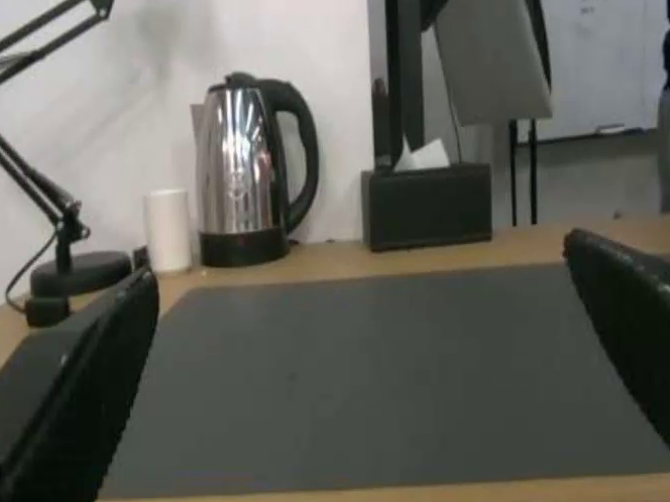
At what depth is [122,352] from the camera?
3.97 inches

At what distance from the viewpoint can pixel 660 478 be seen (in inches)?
9.34

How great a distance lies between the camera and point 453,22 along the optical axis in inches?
76.09

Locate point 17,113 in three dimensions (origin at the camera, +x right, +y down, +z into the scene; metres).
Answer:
(-0.582, -0.189, 0.872)

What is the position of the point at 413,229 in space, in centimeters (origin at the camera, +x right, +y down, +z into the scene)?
(12.4, -2.5, 78.1)

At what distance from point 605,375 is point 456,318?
0.15 metres

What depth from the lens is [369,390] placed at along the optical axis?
342 mm

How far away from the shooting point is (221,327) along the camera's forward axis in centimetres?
49.0

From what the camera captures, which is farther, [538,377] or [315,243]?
[315,243]

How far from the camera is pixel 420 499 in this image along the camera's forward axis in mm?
233

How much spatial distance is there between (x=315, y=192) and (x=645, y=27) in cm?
257.5

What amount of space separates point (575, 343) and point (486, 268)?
9.29 inches

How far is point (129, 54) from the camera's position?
0.86 meters

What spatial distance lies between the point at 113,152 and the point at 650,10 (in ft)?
9.18

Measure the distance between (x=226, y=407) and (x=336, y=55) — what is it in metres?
0.62

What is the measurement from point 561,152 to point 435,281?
2658 mm

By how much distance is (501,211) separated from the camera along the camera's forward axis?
297.4 centimetres

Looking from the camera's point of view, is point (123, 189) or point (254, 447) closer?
point (254, 447)

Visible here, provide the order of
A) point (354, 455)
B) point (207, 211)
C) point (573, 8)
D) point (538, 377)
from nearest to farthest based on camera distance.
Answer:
1. point (354, 455)
2. point (538, 377)
3. point (207, 211)
4. point (573, 8)

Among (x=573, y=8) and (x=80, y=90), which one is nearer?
(x=80, y=90)

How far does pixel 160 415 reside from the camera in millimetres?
325

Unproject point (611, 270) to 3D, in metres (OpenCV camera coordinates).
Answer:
(0.057, 0.003, 0.104)

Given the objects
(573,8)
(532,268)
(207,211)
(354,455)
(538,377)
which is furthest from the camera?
(573,8)
